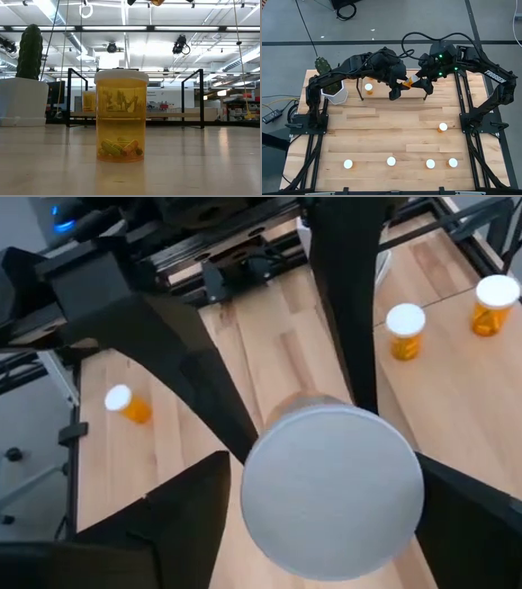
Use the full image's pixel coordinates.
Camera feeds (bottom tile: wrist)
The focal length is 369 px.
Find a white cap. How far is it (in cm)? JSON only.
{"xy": [329, 493], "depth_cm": 9.1}
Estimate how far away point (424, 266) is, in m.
0.60
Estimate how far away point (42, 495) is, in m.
1.66
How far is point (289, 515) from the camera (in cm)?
9.2
